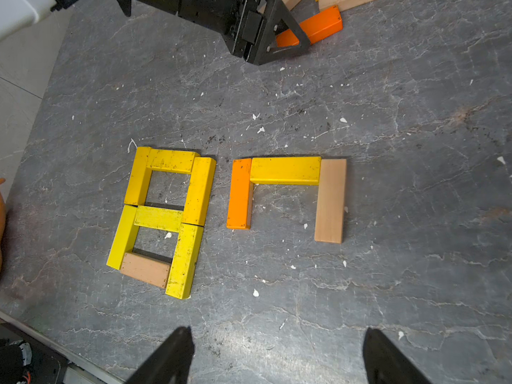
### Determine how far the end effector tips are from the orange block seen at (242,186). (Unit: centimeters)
About 23.4 cm.

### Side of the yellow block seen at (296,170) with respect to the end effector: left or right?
Right.

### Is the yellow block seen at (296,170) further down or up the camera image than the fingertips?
Up.

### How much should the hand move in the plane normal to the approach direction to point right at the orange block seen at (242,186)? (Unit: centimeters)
Left by 5.3 cm, then down by 3.4 cm.

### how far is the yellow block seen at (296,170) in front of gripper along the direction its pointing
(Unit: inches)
About 8.4 in.

